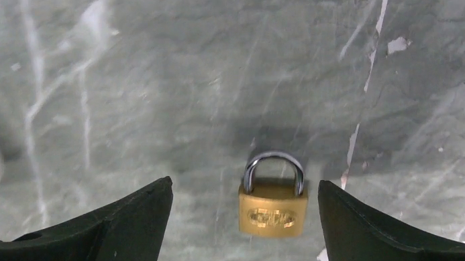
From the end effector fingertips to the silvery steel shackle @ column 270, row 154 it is 0.020 m.
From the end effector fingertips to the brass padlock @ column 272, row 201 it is 0.018 m.
